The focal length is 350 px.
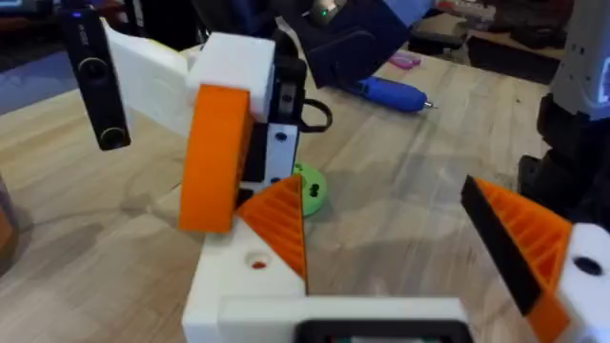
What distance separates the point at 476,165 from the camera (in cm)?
52.5

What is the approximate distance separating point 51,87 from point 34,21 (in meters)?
0.279

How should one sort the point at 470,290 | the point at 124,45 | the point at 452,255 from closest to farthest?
the point at 124,45, the point at 470,290, the point at 452,255

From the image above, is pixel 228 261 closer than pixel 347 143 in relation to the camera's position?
Yes

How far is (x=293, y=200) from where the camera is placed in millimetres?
143

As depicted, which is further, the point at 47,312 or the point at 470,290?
the point at 470,290

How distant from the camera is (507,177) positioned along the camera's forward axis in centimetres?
50.7

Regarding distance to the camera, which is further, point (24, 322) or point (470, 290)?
point (470, 290)

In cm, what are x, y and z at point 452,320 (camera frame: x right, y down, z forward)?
(3.6, 3.5, 8.3)

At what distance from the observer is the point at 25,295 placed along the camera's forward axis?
295 mm

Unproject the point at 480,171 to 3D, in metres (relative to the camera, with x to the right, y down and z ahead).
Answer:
(0.264, -0.006, 0.514)

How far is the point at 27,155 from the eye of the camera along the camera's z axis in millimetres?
440

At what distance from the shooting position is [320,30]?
28.5 cm

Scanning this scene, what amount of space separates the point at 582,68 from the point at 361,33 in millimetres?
222

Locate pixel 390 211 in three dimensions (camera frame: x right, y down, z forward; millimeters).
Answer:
(108, 45, 424)

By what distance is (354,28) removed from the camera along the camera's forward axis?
0.890 ft

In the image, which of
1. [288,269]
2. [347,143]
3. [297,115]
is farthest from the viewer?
[347,143]

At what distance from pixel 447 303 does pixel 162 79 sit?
0.227 m

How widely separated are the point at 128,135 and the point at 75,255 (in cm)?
13.0

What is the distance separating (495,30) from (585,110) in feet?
5.577

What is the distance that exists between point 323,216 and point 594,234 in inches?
11.63

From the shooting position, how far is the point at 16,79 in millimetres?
1241

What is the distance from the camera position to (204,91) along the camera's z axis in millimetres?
138
